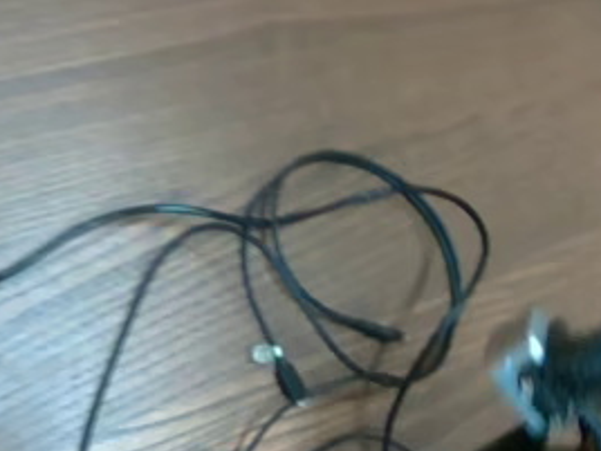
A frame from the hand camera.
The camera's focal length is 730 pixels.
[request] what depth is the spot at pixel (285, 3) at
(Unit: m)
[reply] 0.529 m
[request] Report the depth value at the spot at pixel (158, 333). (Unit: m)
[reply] 0.425 m
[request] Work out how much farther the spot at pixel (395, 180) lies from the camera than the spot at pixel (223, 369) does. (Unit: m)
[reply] 0.093 m
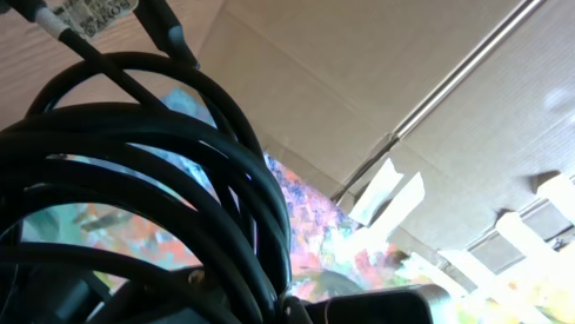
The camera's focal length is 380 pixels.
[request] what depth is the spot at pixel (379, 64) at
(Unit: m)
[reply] 0.744 m
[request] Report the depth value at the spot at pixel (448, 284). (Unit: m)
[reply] 0.991 m
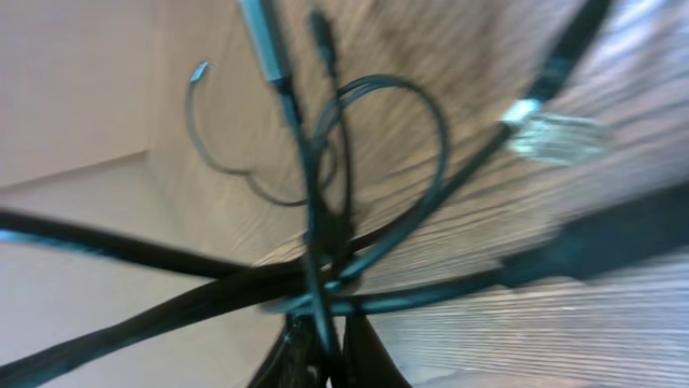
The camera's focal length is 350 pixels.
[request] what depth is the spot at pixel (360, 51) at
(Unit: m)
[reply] 0.234 m
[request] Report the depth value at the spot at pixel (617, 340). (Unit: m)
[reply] 0.176 m
